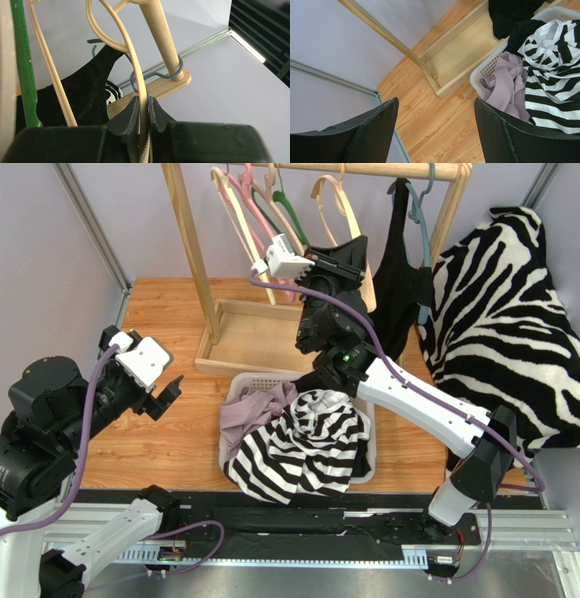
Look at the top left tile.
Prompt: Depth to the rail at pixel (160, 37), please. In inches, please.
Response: 8.9 in.

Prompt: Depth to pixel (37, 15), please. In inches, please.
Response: 16.7 in.

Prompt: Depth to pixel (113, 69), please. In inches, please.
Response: 27.4 in.

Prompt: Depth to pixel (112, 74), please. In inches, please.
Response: 28.5 in.

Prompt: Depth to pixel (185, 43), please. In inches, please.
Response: 28.3 in.

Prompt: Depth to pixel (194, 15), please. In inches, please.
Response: 23.8 in.

